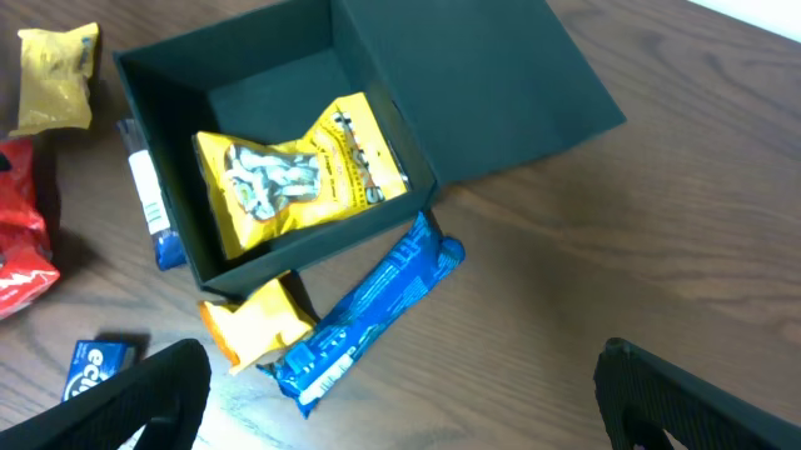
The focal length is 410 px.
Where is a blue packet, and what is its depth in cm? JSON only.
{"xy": [427, 255], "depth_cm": 31.8}
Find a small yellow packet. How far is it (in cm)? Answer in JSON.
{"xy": [254, 329], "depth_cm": 30.4}
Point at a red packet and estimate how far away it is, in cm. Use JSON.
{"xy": [29, 274], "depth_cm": 29.3}
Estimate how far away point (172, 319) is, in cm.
33.1
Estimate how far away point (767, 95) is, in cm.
44.4
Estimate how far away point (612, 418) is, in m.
0.086
